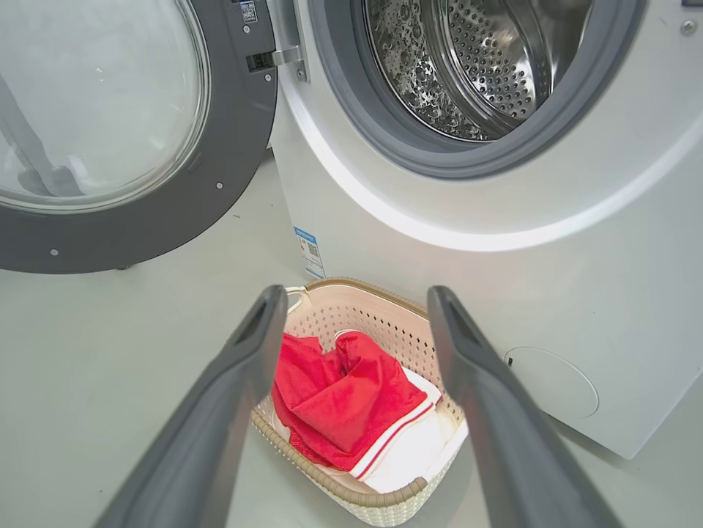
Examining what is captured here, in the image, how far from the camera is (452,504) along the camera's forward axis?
15.40 inches

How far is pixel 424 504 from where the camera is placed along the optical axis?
39.6cm

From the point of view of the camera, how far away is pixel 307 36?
1.416 feet

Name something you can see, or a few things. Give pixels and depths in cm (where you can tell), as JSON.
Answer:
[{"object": "blue sticker", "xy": [311, 254], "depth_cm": 66.4}, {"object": "steel drum", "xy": [474, 67]}, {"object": "washing machine door", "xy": [225, 147], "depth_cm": 44.6}]

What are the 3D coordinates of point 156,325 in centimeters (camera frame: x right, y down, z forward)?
(-39.3, 12.3, 69.6)

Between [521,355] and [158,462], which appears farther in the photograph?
[521,355]

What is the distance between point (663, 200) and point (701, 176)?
2.6 centimetres

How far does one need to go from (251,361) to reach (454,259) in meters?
0.37

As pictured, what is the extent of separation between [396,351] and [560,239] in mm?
268

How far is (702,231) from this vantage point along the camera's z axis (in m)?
0.25

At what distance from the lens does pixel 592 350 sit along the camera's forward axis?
0.35 meters

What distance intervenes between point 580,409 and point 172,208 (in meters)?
0.54

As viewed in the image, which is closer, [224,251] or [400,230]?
[400,230]

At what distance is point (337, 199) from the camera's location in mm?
520

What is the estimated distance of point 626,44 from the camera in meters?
0.25

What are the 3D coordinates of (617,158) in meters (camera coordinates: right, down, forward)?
(0.204, -0.081, 0.280)

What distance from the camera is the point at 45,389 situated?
57.9cm

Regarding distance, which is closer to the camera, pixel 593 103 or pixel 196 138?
pixel 593 103
